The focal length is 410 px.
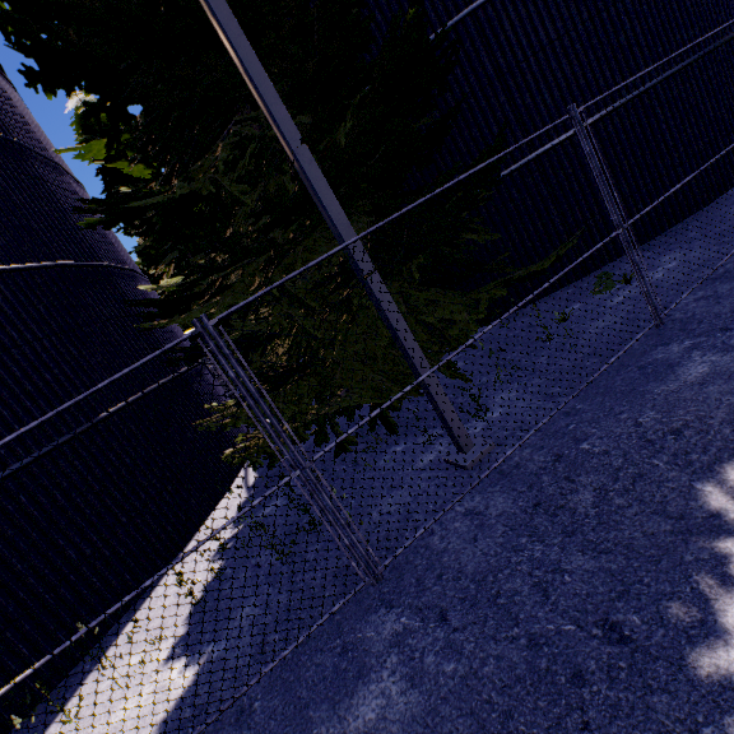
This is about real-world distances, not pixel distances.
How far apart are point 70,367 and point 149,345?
2.34 metres

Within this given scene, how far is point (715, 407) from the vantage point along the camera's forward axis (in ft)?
13.2

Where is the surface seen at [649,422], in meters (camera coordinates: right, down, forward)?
(2.90, 0.58, 4.27)

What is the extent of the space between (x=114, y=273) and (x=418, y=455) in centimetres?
878

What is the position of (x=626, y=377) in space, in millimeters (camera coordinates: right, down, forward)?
(3214, 144, 5145)

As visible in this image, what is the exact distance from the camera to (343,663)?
3.51 m

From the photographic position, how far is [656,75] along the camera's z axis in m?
8.96

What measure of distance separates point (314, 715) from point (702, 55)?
538 inches

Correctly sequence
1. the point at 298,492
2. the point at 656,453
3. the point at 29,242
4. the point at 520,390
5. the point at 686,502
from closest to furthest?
the point at 686,502
the point at 656,453
the point at 520,390
the point at 298,492
the point at 29,242

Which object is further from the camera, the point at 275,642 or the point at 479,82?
the point at 479,82

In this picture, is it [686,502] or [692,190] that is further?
[692,190]

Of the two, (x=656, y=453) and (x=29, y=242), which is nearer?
(x=656, y=453)

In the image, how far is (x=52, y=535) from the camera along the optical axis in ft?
20.4

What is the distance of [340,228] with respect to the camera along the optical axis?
4.68 meters

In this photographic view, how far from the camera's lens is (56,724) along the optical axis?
4.86 m

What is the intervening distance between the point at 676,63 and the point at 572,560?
11010mm

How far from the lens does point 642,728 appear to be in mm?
2386

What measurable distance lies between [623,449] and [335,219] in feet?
12.8

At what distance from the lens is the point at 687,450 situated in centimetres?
386

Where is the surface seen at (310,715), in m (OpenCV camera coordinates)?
(-0.46, 2.82, 3.22)

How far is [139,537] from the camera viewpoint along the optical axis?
7234mm

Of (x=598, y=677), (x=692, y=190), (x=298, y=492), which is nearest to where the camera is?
(x=598, y=677)

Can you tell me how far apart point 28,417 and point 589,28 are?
12882 mm
